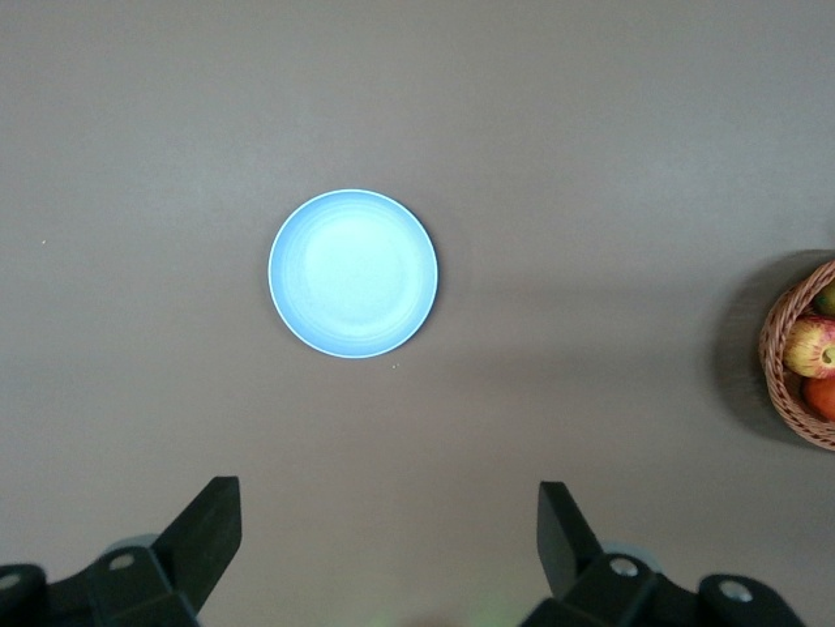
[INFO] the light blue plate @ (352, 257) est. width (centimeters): 19.9
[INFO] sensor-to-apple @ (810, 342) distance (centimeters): 56.3
